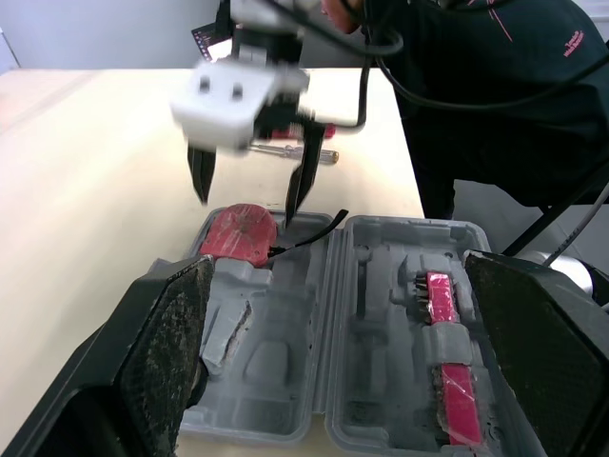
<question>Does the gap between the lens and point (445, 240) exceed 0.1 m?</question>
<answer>yep</answer>
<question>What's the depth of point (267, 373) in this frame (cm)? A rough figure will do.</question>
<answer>That's 23 cm.</answer>
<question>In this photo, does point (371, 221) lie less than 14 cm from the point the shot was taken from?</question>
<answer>nope</answer>
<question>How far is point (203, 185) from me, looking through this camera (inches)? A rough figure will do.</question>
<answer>Maybe 12 in.</answer>
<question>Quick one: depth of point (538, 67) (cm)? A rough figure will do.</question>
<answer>I'd say 74 cm.</answer>
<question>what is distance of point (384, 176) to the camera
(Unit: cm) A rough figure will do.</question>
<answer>The depth is 42 cm.</answer>
